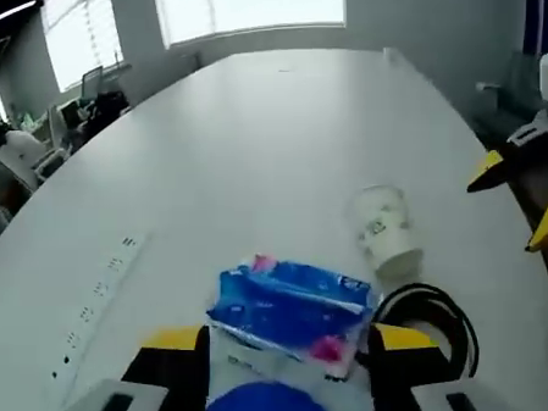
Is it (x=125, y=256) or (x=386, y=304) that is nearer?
(x=386, y=304)

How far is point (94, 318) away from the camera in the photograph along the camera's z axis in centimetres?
27.1

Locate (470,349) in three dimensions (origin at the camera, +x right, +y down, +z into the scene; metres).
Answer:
(0.185, 0.142, 0.167)

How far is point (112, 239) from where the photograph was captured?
379mm

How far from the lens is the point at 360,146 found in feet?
1.43

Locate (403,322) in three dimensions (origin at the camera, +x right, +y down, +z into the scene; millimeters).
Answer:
(120, 113, 206)

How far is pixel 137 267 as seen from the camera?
0.33 m

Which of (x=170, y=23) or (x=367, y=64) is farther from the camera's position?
(x=170, y=23)

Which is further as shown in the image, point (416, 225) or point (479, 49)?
point (479, 49)

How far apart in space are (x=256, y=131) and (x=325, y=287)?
1.315 feet

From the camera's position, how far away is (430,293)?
0.706 feet

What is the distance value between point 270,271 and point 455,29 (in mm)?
2096

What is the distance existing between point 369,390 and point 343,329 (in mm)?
63

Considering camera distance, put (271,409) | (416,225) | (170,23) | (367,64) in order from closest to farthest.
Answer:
1. (271,409)
2. (416,225)
3. (367,64)
4. (170,23)

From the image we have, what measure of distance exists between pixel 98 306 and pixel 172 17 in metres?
2.71

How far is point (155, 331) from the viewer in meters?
0.25

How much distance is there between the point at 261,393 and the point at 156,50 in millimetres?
2953

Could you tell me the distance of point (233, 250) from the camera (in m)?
0.32

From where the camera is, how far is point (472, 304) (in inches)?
7.77

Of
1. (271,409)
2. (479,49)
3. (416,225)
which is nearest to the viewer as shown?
(271,409)

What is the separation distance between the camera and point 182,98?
0.88 metres

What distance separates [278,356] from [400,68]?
1.01 metres

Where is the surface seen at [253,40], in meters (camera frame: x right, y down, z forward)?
(-0.217, -1.419, 1.918)
